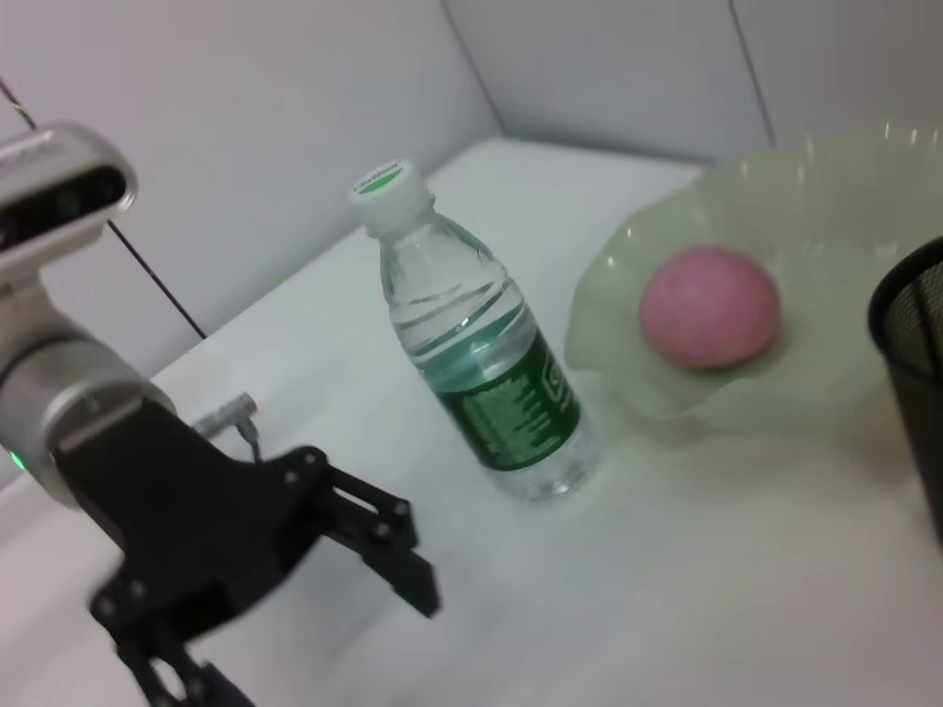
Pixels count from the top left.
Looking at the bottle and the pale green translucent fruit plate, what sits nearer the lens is the bottle.
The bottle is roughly 2 in across.
